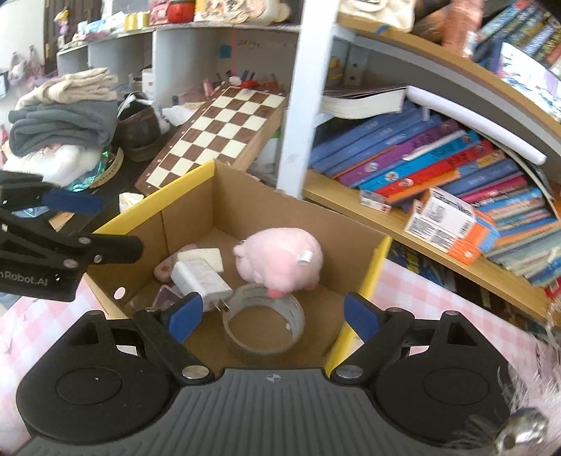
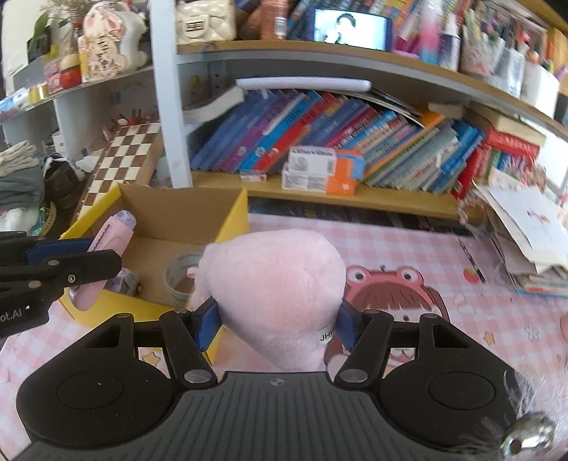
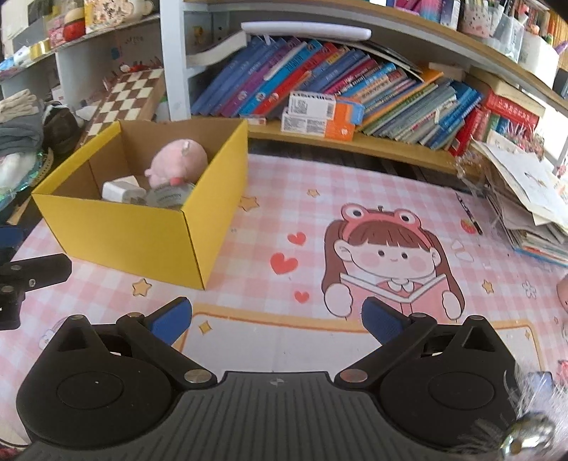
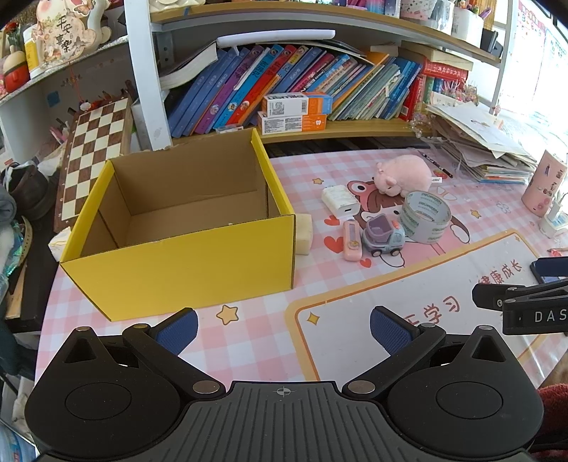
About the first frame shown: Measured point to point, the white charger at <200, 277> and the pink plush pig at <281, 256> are 8.2 cm apart.
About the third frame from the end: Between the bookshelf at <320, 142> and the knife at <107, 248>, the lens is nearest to the knife.
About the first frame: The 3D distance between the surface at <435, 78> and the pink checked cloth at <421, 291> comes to 43.9 cm.
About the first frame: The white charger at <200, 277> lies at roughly 24.5 cm from the camera.
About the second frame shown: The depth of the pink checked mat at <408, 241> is 46.6 cm.
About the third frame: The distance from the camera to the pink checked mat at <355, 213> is 40.1 cm.
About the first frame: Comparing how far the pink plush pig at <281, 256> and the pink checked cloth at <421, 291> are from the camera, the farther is the pink checked cloth.
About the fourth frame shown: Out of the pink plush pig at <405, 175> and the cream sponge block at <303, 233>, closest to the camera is the cream sponge block.
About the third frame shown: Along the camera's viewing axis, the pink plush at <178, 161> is 33.3 cm out.
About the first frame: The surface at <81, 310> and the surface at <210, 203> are 23.5 cm apart.
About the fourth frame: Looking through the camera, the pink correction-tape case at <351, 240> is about 35.3 cm away.
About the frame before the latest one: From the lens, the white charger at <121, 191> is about 29.5 cm away.
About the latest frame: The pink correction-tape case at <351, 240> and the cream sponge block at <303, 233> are 6.8 cm apart.
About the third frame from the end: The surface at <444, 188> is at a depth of 52.4 cm.
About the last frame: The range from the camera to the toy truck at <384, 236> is 33.1 cm.
